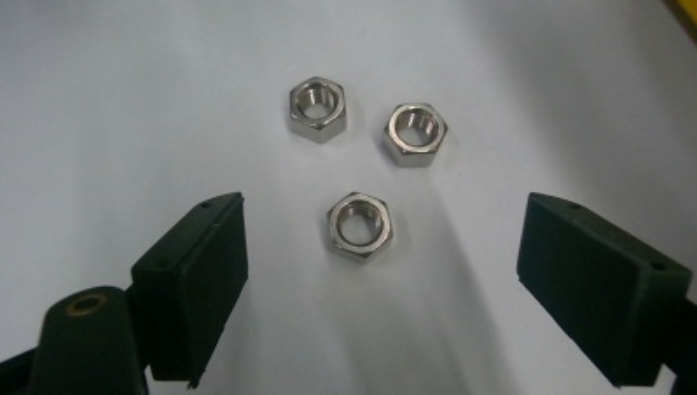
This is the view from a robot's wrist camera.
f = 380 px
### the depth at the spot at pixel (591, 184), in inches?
Around 5.5 inches

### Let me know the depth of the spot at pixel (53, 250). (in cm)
Around 13.4 centimeters

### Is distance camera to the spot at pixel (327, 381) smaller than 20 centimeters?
Yes

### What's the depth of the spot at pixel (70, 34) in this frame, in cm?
Around 16.6 centimeters

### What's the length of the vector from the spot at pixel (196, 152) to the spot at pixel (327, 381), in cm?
Around 9.5 centimeters

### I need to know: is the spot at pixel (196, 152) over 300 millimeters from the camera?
No

